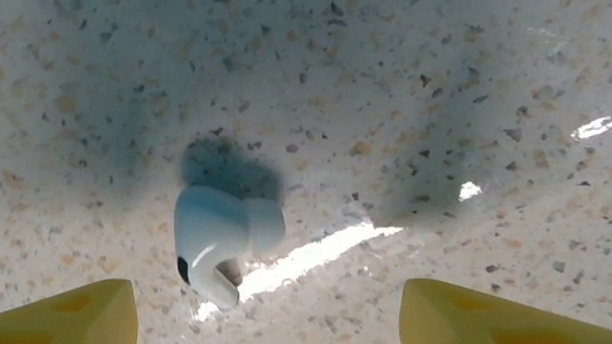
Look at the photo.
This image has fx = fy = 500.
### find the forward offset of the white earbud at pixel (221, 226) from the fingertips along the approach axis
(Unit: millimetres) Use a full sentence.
The white earbud at pixel (221, 226) lies ahead of the gripper tips, along the gripper axis, by 9 millimetres.

